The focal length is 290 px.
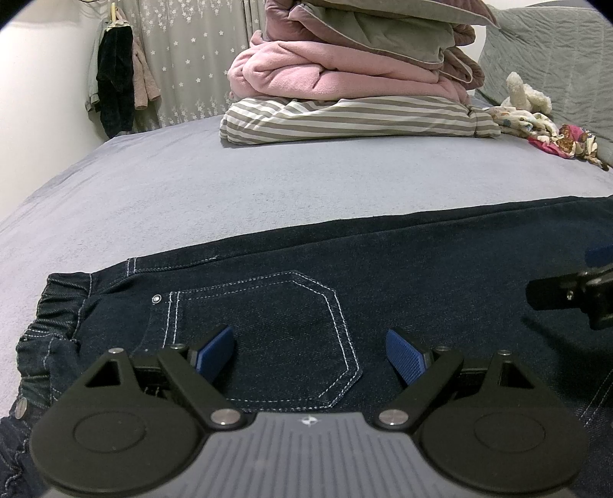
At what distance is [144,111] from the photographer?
6.021 ft

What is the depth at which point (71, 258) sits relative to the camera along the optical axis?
0.252 m

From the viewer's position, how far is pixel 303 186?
1.086 ft

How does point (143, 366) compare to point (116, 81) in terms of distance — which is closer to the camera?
point (143, 366)

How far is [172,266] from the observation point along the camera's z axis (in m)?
0.194

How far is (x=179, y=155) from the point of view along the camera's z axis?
578 mm

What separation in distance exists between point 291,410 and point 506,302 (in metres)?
0.145

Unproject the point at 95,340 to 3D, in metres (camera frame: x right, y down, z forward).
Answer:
(-0.131, 0.047, 0.135)

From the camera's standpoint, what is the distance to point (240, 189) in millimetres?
341

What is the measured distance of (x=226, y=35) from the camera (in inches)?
60.98

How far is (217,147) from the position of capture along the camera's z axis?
1.875 ft

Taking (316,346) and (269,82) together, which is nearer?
(316,346)

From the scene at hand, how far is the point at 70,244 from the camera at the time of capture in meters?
0.282

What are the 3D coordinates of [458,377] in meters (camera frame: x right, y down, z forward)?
(0.052, 0.039, 0.083)

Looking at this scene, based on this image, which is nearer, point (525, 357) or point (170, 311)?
point (525, 357)

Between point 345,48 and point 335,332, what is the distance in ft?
1.945

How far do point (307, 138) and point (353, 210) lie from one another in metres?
0.316

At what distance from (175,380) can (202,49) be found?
2.393 m

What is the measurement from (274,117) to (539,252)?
1.599 ft

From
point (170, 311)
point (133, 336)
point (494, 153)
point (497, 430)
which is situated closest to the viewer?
point (497, 430)

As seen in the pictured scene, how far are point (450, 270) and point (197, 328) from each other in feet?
0.547

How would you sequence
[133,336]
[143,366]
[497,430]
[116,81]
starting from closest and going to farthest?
1. [497,430]
2. [143,366]
3. [133,336]
4. [116,81]

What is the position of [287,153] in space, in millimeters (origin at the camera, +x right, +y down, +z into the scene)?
(-37, -189, 463)
